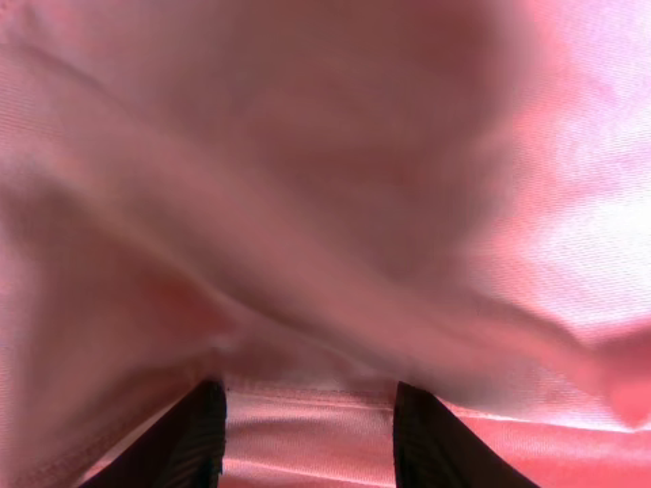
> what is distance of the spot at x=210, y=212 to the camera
8.1 cm
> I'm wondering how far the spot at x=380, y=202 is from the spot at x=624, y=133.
5.2 cm
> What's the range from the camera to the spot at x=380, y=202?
8.7 cm
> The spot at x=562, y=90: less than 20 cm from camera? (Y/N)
Y
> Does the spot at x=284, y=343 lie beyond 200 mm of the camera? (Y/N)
N
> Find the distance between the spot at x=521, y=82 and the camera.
8.6 cm
